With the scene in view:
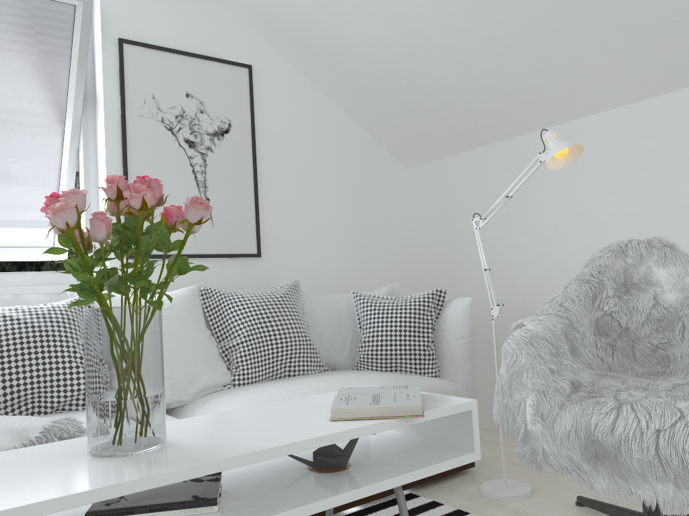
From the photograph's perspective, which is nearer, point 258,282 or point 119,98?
point 119,98

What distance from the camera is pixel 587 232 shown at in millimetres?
2960

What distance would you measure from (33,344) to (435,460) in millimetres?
1455

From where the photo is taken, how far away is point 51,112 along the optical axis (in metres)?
2.84

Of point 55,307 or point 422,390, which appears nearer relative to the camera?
point 55,307

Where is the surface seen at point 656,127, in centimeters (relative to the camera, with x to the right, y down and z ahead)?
(141, -59, 269)

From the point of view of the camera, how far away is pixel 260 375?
99.2 inches

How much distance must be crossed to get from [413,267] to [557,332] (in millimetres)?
2000

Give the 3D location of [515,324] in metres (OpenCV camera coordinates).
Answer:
(0.58, 0.23, 2.02)

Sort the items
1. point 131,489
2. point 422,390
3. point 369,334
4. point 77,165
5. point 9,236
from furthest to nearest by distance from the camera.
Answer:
1. point 77,165
2. point 9,236
3. point 369,334
4. point 422,390
5. point 131,489

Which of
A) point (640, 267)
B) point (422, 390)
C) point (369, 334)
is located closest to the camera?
point (640, 267)

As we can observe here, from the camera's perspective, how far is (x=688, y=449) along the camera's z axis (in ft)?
4.89

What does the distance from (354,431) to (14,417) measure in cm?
111

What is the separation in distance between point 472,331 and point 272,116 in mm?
1654

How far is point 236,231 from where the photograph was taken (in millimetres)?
3179

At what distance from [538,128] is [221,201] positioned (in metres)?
1.72

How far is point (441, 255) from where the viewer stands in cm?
375

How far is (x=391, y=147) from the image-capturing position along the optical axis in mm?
3841

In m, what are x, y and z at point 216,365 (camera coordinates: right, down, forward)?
(-0.52, 0.44, 2.44)

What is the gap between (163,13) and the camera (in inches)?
120

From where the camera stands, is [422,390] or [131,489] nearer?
[131,489]

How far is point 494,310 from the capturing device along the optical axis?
2386 millimetres

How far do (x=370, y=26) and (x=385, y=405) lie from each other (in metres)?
2.14
